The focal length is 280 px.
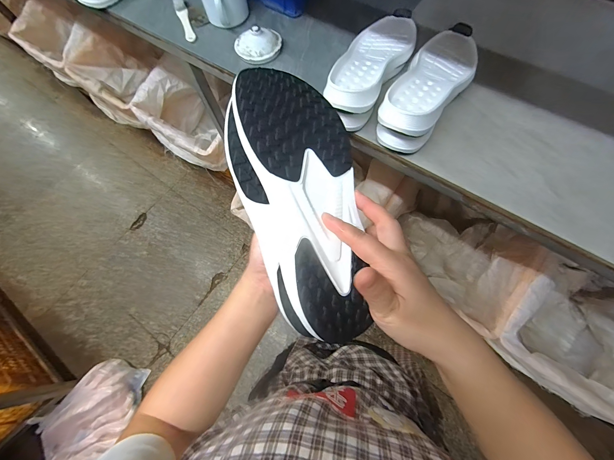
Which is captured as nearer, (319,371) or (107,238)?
(319,371)

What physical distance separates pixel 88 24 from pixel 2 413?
1728mm

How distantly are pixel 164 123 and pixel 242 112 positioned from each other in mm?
1116

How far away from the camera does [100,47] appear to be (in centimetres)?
132.4

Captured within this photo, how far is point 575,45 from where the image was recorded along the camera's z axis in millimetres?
538

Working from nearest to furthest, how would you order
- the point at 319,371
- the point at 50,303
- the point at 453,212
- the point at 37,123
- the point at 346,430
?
the point at 346,430 → the point at 319,371 → the point at 453,212 → the point at 50,303 → the point at 37,123

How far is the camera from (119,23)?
28.63 inches

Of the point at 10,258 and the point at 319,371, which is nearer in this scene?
the point at 319,371

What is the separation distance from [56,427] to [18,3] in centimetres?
218.4

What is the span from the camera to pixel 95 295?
1.461m

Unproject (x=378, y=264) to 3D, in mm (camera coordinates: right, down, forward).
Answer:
(58, 29, 225)

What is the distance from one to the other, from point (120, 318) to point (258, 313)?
1476 mm

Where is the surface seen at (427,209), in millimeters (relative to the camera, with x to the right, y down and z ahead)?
(541, -92, 1239)

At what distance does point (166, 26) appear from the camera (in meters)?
0.665

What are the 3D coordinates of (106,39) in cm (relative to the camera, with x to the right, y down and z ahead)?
(-97.0, -92.5, 133.2)

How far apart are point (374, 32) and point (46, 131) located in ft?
7.749

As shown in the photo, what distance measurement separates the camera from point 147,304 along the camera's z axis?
4.777ft

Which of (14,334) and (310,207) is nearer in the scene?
(310,207)

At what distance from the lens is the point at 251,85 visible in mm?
257

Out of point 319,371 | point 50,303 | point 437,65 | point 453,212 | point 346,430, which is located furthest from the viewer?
point 50,303

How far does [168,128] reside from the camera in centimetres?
112.9

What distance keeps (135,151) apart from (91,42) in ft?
1.927

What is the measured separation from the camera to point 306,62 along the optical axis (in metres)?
0.602
